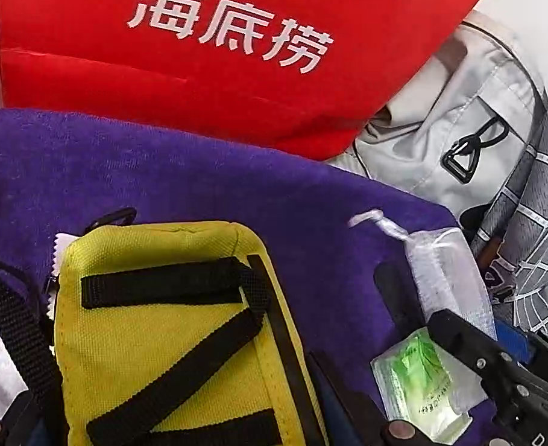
Along the optical axis, point (106, 212) is offset behind point (156, 353) by 7 cm.
The camera is separated from the green packet near (419, 386) by 19 cm.
The yellow pouch near (193, 372) has a depth from the camera of 9 cm.
Relative to the camera, point (503, 265) is deeper than point (348, 35) by 8 cm.
The range from the camera to point (214, 207) is 20 cm.
The real-world distance between the green packet near (419, 386) and the purple towel near (91, 177) is approximately 21 cm.
The distance from point (214, 207) to the yellow pouch near (193, 372) is 12 cm.
Between the purple towel near (91, 177) and point (261, 321), the one closer to the camera is point (261, 321).
